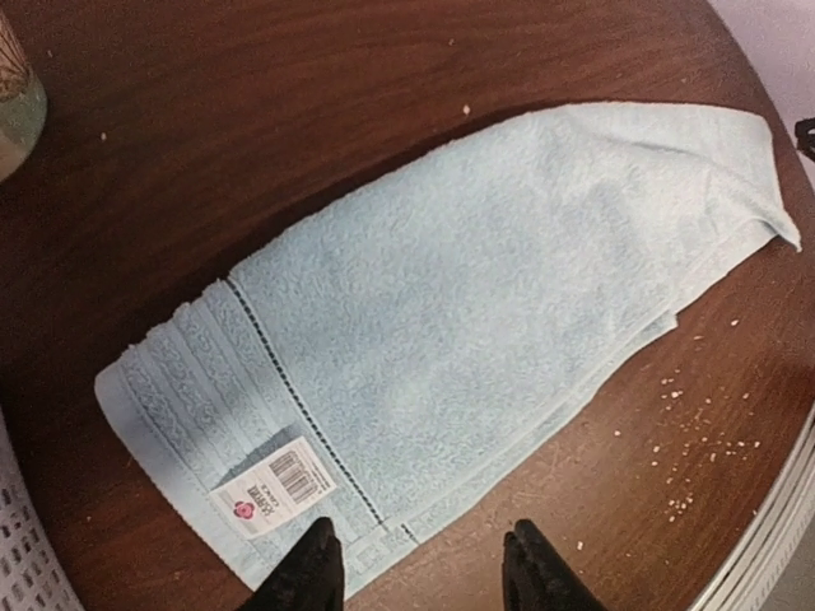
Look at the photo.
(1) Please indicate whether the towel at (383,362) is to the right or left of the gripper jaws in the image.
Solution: left
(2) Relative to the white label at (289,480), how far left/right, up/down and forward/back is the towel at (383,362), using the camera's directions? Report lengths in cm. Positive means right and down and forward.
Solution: +4.0, -5.1, +2.2
